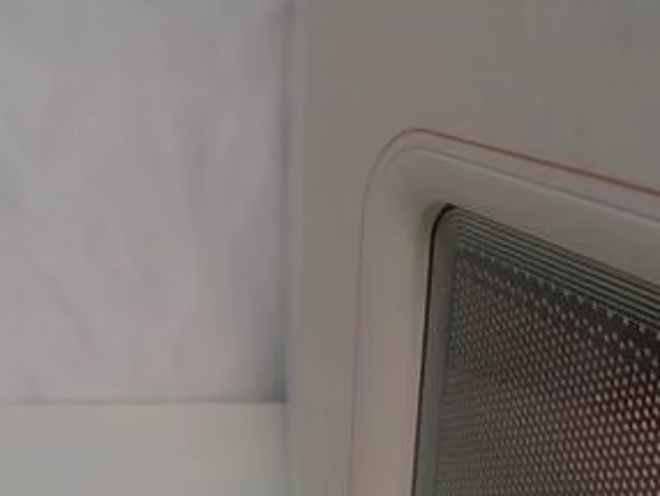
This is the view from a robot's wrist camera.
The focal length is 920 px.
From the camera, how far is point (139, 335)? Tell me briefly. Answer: The z-distance from the camera to point (139, 335) is 22.2in.
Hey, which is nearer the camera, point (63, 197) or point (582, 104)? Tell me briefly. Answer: Between point (63, 197) and point (582, 104), the one that comes first in depth is point (582, 104).
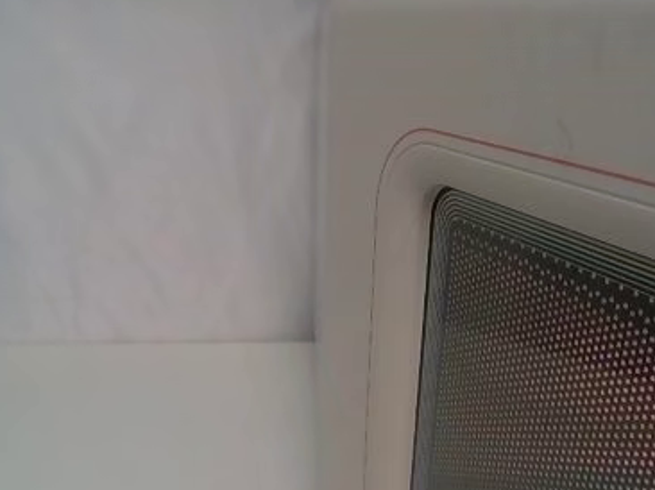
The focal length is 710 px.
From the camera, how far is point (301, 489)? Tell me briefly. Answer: The z-distance from the camera to point (301, 489) is 15.9in.
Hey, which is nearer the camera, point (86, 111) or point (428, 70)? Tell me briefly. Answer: Between point (86, 111) and point (428, 70), the one that comes first in depth is point (428, 70).
